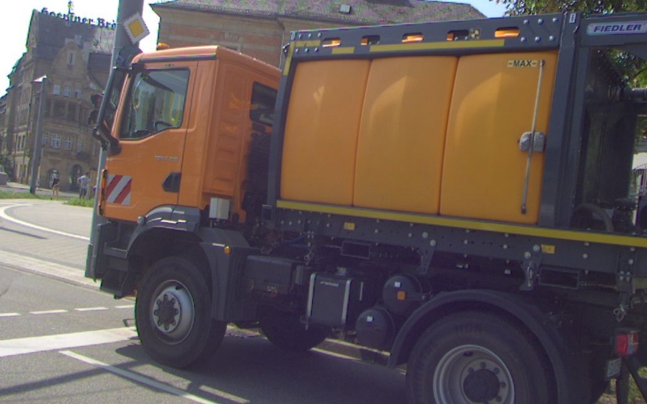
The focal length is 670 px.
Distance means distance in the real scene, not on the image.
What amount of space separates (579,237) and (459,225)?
2.71 ft

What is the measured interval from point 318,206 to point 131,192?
2363 mm

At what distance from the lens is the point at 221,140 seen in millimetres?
6469

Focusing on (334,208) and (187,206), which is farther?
(187,206)

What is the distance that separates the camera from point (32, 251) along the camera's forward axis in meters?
14.8

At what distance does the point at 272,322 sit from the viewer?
6.85 m

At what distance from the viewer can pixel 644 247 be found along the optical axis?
163 inches

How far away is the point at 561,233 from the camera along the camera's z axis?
440cm

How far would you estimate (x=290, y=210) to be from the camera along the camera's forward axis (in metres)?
5.65

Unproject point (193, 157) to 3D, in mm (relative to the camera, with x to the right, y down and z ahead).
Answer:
(-1237, -403, 6386)

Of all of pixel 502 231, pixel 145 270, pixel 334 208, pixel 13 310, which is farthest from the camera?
pixel 13 310

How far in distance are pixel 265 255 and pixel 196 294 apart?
77 cm

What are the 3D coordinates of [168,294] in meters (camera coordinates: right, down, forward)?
(-1.47, 0.84, 6.30)

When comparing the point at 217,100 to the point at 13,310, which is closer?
the point at 217,100

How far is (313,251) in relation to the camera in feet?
24.7

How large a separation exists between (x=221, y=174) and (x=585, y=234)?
3458 mm

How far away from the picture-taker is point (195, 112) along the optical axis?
6.45 meters

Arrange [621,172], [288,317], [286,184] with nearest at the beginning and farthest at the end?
[286,184]
[621,172]
[288,317]

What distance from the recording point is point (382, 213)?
515 cm

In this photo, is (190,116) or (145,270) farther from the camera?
(145,270)

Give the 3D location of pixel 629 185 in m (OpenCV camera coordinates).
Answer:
(2.85, -0.15, 6.27)

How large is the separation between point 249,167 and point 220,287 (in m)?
1.42

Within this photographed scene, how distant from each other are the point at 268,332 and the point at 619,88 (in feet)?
15.2
